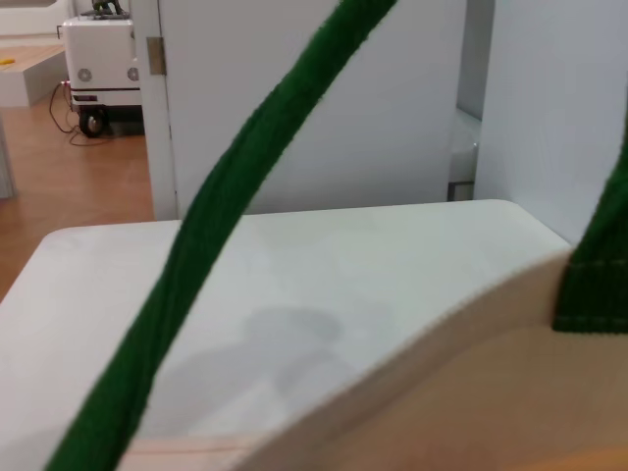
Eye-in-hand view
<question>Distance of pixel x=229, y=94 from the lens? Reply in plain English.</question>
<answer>The image puts pixel x=229, y=94 at a depth of 27.5 in.</answer>
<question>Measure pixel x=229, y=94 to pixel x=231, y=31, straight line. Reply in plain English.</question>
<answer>The actual distance between pixel x=229, y=94 and pixel x=231, y=31 is close to 2.7 in.</answer>
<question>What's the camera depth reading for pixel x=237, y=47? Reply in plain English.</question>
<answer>From the lens, pixel x=237, y=47 is about 26.8 in away.</answer>
